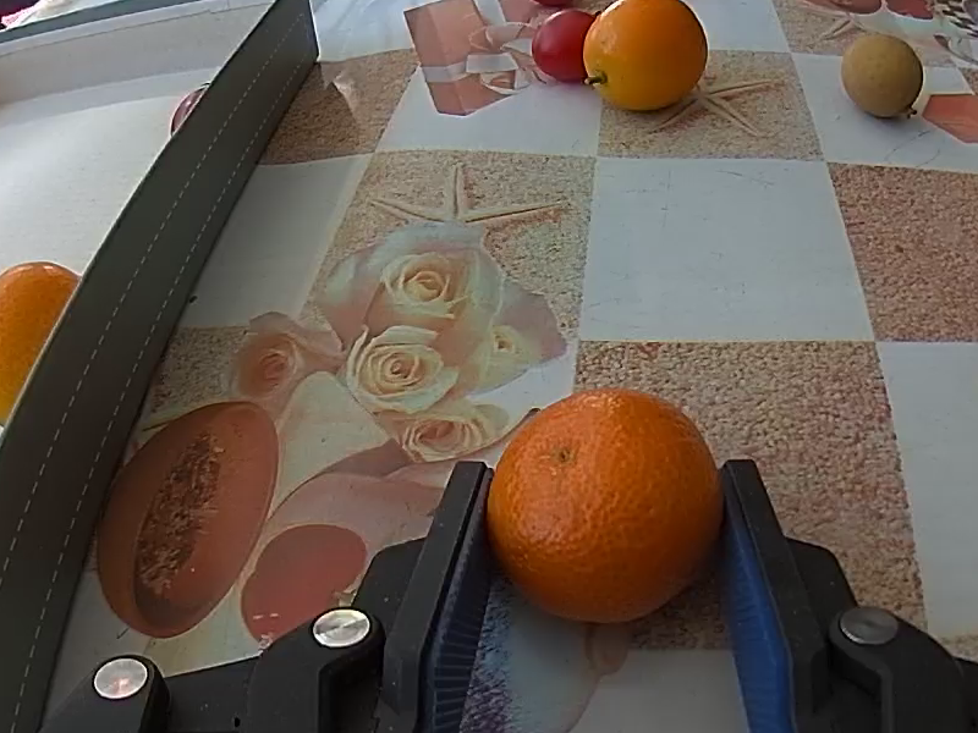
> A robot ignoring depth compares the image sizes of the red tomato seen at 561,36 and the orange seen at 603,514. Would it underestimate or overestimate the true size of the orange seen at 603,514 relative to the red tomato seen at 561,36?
overestimate
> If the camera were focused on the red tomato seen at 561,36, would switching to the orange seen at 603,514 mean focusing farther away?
no
